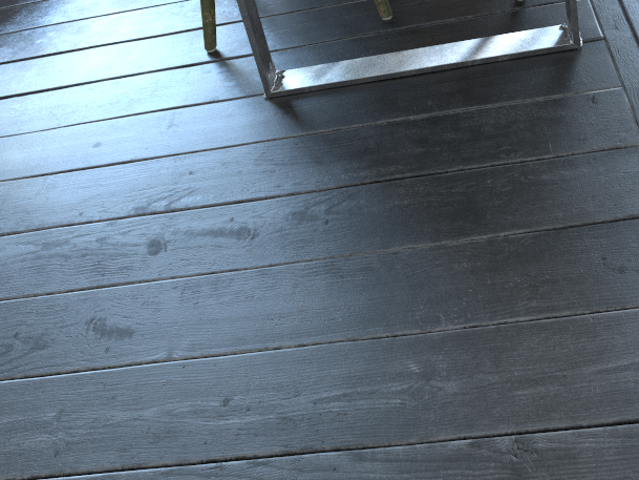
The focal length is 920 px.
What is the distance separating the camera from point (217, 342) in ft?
4.35

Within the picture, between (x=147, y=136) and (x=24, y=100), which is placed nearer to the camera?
(x=147, y=136)

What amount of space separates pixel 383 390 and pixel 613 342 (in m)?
0.29

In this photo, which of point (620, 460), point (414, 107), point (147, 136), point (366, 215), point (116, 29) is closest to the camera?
point (620, 460)

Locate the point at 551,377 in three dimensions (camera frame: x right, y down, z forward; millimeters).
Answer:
(281, 165, 1142)

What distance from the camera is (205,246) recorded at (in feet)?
4.93

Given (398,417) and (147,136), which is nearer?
(398,417)

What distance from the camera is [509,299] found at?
49.4 inches

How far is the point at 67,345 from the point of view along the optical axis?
1396mm

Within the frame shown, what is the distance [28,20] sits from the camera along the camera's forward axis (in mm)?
2419

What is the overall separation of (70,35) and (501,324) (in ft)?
4.90

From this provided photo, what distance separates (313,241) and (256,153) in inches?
11.5

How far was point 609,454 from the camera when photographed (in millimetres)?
1045

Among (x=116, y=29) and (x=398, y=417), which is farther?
(x=116, y=29)

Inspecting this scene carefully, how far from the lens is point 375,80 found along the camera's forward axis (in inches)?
69.6

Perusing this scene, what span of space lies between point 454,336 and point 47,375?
585 millimetres

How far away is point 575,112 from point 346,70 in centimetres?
47

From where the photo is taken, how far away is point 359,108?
1.71m

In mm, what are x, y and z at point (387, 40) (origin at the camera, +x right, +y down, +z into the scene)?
(142, -413, 1883)

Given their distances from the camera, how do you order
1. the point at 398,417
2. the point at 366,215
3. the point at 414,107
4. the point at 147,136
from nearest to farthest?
the point at 398,417 → the point at 366,215 → the point at 414,107 → the point at 147,136

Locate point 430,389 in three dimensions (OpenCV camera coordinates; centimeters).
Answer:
(14, 18, 117)

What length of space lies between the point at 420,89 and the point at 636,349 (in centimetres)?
73

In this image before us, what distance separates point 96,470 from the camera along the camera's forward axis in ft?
3.96
